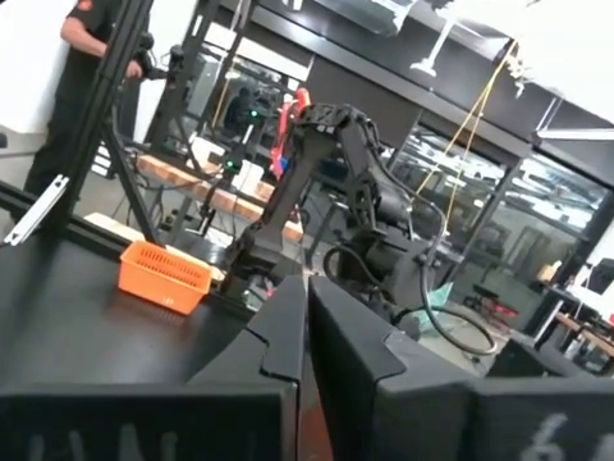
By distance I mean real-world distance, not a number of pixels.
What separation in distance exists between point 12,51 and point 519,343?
473.8cm

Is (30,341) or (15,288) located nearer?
(30,341)

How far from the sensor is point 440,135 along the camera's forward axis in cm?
440.9

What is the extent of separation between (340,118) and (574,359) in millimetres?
3731

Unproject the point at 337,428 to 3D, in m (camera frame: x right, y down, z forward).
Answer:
(0.006, 0.038, 0.080)

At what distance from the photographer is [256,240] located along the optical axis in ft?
2.51

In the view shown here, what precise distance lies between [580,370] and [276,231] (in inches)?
134.44

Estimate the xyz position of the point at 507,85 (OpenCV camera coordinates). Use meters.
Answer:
(2.023, -1.477, 4.325)

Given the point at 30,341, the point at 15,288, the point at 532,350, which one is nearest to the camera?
the point at 30,341

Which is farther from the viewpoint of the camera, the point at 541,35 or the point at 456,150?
the point at 456,150

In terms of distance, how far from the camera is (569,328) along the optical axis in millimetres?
3549

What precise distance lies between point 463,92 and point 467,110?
0.608ft

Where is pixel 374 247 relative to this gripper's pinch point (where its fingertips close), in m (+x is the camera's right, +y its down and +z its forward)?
(0.079, 0.003, 0.409)

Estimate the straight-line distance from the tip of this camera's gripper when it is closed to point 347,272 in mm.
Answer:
442

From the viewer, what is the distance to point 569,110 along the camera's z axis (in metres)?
4.34

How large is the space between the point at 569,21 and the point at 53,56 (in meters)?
4.21

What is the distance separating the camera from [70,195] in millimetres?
731

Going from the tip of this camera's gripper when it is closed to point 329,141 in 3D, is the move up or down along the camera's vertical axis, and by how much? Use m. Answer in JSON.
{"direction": "up", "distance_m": 0.171}

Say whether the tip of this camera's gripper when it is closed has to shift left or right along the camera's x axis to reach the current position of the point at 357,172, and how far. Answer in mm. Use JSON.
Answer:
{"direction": "right", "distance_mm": 65}

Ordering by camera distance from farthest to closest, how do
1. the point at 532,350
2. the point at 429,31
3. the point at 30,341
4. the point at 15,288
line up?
the point at 429,31
the point at 532,350
the point at 15,288
the point at 30,341

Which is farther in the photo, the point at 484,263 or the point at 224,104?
the point at 484,263

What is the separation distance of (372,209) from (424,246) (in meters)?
0.08

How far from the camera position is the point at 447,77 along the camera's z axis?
4.29 meters

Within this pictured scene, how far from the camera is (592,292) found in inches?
146.27

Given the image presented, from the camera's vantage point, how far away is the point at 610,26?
124.51 inches

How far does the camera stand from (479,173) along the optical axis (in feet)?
14.85

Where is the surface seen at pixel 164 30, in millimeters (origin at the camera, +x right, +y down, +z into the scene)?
(-1175, -1649, 3293)
